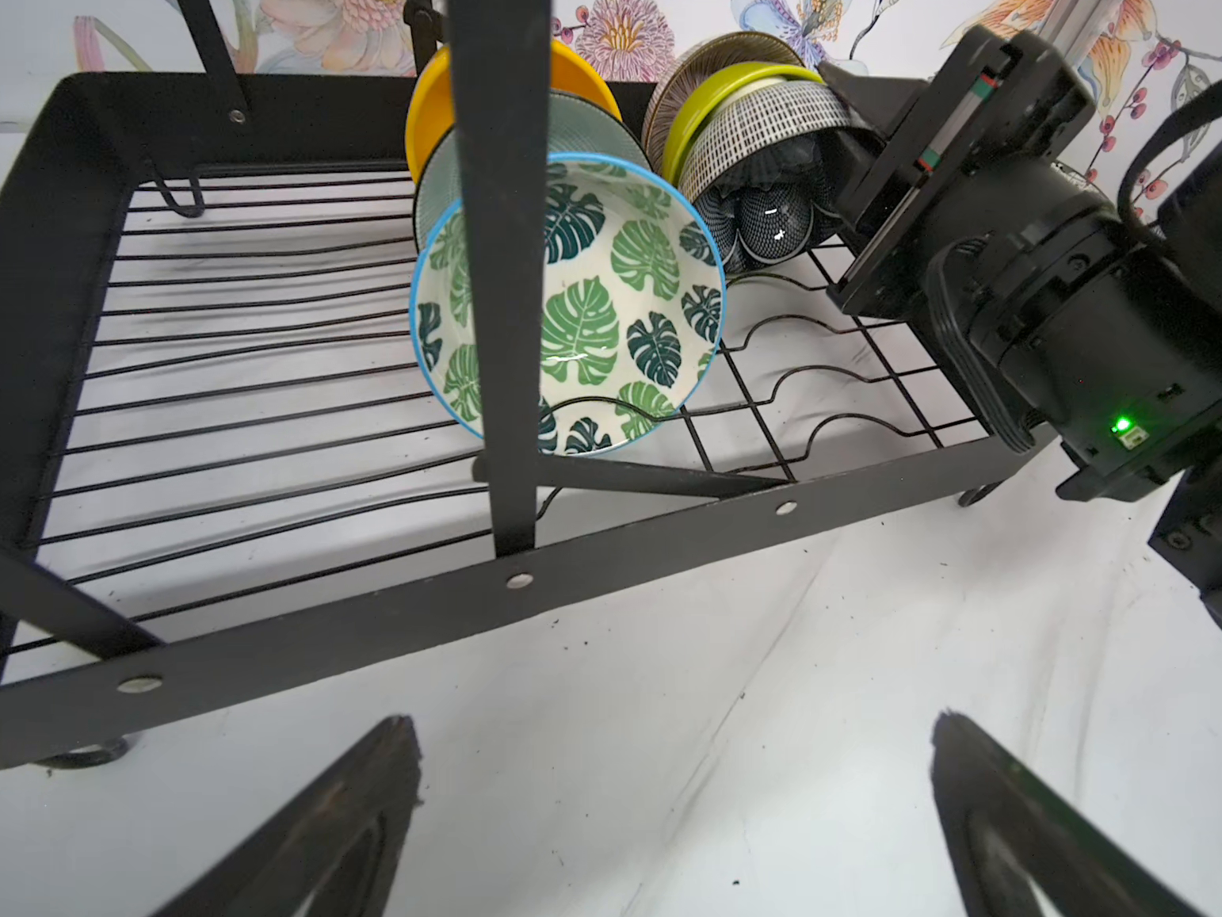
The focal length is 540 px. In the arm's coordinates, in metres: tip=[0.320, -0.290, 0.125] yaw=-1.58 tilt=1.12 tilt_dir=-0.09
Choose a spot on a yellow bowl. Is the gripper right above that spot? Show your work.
Yellow bowl: at (425, 107)
Where the gripper would land: (614, 817)
Offset right in the image ≈ -0.110 m
Offset up in the image ≈ 0.250 m
Image right, in the arm's axes = (cos(yaw), sin(yaw)) = (cos(-1.58), sin(-1.58)) = (-0.009, -1.000)
Image up, in the arm's axes = (-sin(yaw), cos(yaw)) = (1.000, -0.009)
Move = offset right · image right + offset up · image up = -0.110 · (-0.009, -1.000) + 0.250 · (1.000, -0.009) = (0.251, 0.108) m
Goal = tip + move = (0.320, -0.290) + (0.251, 0.108) = (0.571, -0.182) m
Distance to move = √(0.251² + 0.108²) = 0.273 m
Lined up (within 0.02 m)? 0.273 ≥ 0.02, so no
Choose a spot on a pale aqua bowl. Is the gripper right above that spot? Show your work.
Pale aqua bowl: at (435, 176)
Where the gripper would land: (614, 817)
Offset right in the image ≈ -0.091 m
Offset up in the image ≈ 0.194 m
Image right, in the arm's axes = (cos(yaw), sin(yaw)) = (cos(-1.58), sin(-1.58)) = (-0.009, -1.000)
Image up, in the arm's axes = (-sin(yaw), cos(yaw)) = (1.000, -0.009)
Move = offset right · image right + offset up · image up = -0.091 · (-0.009, -1.000) + 0.194 · (1.000, -0.009) = (0.195, 0.089) m
Goal = tip + move = (0.320, -0.290) + (0.195, 0.089) = (0.515, -0.201) m
Distance to move = √(0.195² + 0.089²) = 0.214 m
Lined up (within 0.02 m)? 0.214 ≥ 0.02, so no
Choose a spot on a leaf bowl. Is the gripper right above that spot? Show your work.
Leaf bowl: at (582, 313)
Where the gripper would land: (614, 817)
Offset right in the image ≈ -0.031 m
Offset up in the image ≈ 0.186 m
Image right, in the arm's axes = (cos(yaw), sin(yaw)) = (cos(-1.58), sin(-1.58)) = (-0.009, -1.000)
Image up, in the arm's axes = (-sin(yaw), cos(yaw)) = (1.000, -0.009)
Move = offset right · image right + offset up · image up = -0.031 · (-0.009, -1.000) + 0.186 · (1.000, -0.009) = (0.186, 0.029) m
Goal = tip + move = (0.320, -0.290) + (0.186, 0.029) = (0.506, -0.261) m
Distance to move = √(0.186² + 0.029²) = 0.188 m
Lined up (within 0.02 m)? 0.188 ≥ 0.02, so no
